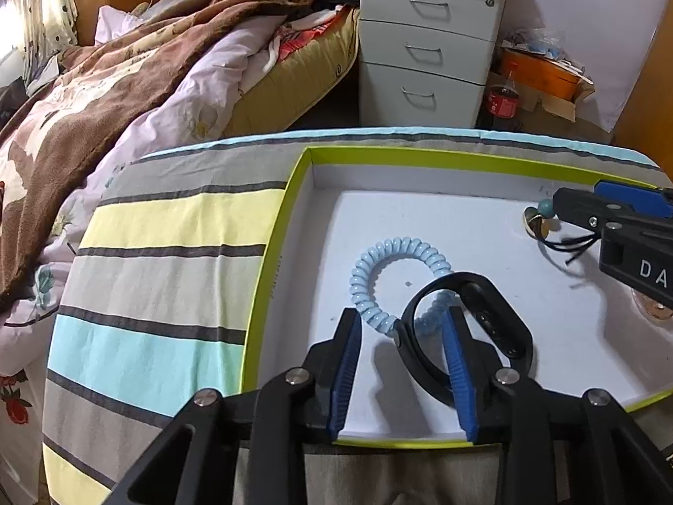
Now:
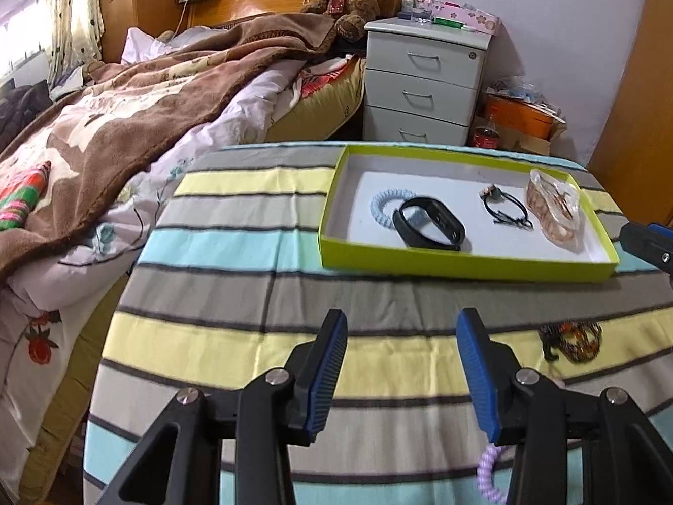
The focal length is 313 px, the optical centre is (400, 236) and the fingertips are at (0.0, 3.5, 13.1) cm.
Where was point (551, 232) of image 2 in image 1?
[646, 302]
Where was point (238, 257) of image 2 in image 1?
[144, 384]
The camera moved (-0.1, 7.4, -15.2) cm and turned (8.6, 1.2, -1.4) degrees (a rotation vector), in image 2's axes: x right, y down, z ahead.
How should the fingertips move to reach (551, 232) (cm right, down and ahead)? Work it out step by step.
Same point in image 1: (646, 302)
Lens distortion: too large to triangulate
Depth by eye ≈ 29.4 cm
Right of the camera ≈ 15.5 cm
Down from the camera ≈ -0.4 cm
From the fingertips = (right, down, depth) - fingertips = (15.5, -0.4, 29.4) - (0.0, 3.5, 13.1) = (15.5, -3.9, 16.3) cm
Between the fingers? no
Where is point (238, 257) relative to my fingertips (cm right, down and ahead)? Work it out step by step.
Same point in image 1: (144, 384)
Lens distortion: too large to triangulate
Depth by eye ≈ 24.7 cm
Right of the camera ≈ -14.2 cm
Down from the camera ≈ 1.9 cm
From the fingertips = (right, down, depth) - fingertips = (-14.2, 1.9, 24.7) - (0.0, 3.5, 13.1) = (-14.2, -1.6, 11.6) cm
Between the fingers? no
